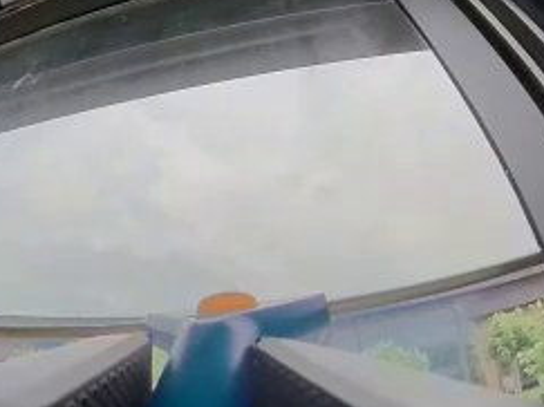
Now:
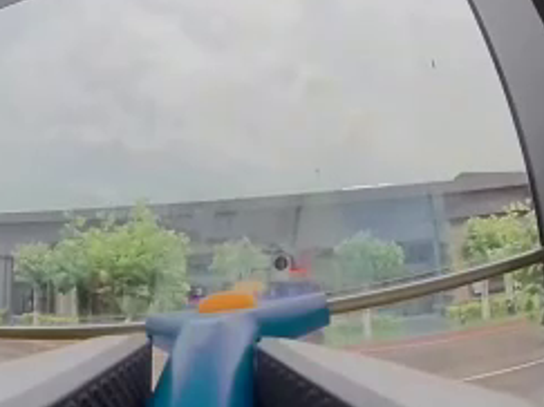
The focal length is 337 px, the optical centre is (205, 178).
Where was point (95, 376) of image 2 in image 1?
on the gripper
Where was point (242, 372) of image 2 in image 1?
on the gripper
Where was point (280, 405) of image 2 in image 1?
on the gripper
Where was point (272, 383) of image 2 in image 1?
on the gripper
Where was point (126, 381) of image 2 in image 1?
on the gripper
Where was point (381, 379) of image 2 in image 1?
on the gripper
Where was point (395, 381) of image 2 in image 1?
on the gripper
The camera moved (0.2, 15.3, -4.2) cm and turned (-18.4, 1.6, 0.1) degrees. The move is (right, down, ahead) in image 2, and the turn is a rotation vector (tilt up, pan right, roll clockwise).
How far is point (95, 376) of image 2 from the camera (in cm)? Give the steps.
In image 1: it moves with the camera, so can't triangulate
Depth ≈ 7.0 cm
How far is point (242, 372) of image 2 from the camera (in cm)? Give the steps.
In image 1: it moves with the camera, so can't triangulate
Depth ≈ 9.4 cm
